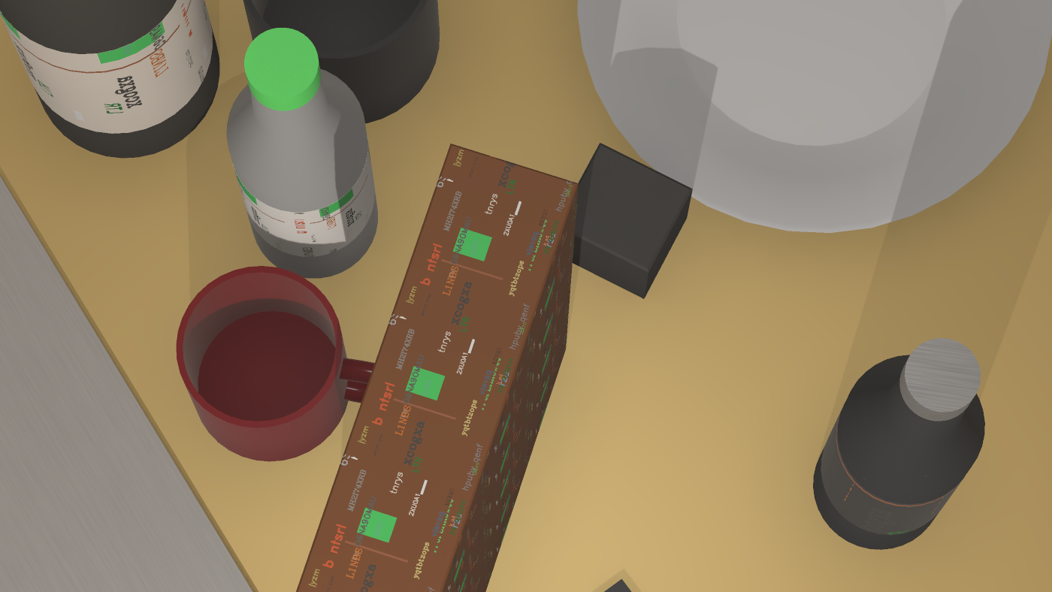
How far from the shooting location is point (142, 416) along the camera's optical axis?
7.493ft

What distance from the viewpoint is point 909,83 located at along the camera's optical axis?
1.539 meters

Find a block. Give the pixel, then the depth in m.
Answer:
(627, 219), 1.472 m

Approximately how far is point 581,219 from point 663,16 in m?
0.129

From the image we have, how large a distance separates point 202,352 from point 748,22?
0.305 m

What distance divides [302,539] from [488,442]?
292mm

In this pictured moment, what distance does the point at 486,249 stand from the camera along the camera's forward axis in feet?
4.046

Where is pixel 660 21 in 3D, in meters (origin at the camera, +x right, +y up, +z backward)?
(0.064, 0.131, -1.543)

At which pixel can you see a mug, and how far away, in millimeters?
[267,363], 1504 millimeters

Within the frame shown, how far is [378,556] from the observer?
120.4cm

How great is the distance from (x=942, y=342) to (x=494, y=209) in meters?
0.188

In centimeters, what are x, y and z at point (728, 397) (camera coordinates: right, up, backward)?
(9.4, -4.7, -150.5)

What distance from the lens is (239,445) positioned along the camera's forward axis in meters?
1.472

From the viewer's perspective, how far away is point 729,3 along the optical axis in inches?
60.96

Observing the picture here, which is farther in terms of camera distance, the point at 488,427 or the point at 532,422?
the point at 532,422

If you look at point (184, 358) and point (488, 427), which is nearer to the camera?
point (488, 427)

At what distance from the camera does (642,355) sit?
151.0cm

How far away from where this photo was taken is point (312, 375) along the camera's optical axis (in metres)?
1.502
